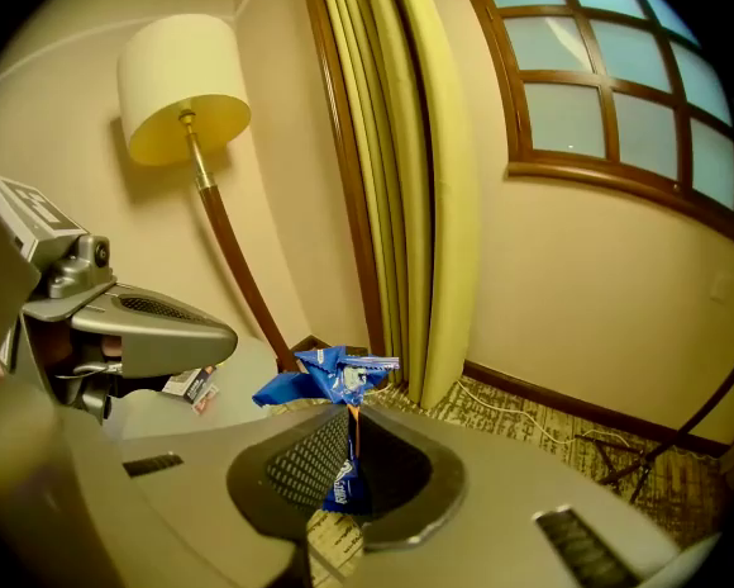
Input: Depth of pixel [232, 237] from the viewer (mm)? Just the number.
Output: 544
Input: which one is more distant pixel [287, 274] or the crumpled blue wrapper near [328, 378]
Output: pixel [287, 274]
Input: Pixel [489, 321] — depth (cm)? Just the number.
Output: 72.3
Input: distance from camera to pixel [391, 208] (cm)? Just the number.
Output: 54.6
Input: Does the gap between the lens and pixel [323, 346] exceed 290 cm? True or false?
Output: false
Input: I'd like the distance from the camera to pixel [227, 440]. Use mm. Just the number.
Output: 47
